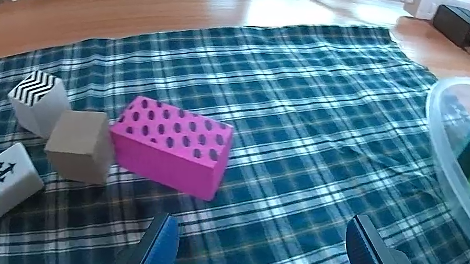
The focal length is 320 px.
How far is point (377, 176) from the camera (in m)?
0.203
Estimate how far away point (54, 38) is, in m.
0.260
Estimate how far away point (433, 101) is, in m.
0.217
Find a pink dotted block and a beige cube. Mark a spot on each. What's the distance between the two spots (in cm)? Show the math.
Pink dotted block: at (179, 149), depth ≈ 15.5 cm
Beige cube: at (80, 151), depth ≈ 14.6 cm
Offset across the image ≈ 5.2 cm
Depth offset = 15.5 - 14.6 = 0.9 cm
Distance = √(offset across the image² + depth offset²) = √(5.2² + 0.9²) = 5.3 cm
